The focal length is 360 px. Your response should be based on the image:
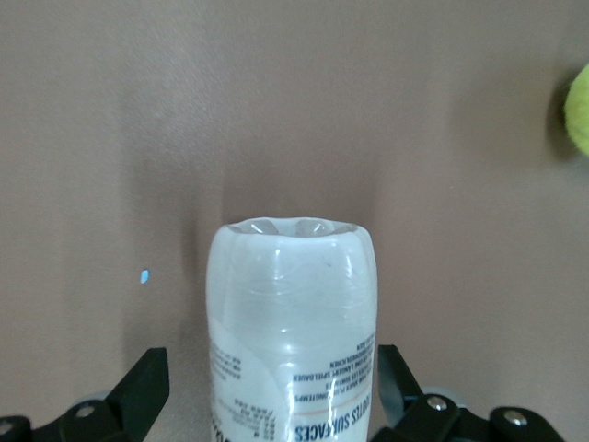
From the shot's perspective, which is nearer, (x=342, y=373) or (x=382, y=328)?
(x=342, y=373)

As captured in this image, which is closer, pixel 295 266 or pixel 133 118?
pixel 295 266

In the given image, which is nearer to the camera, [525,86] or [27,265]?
[27,265]

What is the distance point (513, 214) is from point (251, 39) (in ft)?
0.594

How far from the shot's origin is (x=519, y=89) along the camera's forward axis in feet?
0.669

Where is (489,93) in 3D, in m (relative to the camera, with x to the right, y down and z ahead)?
(0.110, -0.073, 0.201)

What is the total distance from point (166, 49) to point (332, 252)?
0.125 meters

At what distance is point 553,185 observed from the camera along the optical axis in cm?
21.7

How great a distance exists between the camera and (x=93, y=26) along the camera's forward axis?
0.530 feet

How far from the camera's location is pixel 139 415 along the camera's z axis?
0.121 metres

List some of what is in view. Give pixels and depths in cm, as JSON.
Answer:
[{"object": "can", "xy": [293, 314], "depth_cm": 12.9}]

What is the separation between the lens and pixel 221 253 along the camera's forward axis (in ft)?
0.463

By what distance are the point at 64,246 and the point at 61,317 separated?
36 mm

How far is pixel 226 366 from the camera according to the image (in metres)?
0.137

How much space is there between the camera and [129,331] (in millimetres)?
184

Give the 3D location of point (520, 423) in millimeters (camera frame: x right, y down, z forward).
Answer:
(59, 53, 92)

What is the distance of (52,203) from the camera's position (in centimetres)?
16.9

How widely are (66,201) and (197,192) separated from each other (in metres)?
0.061
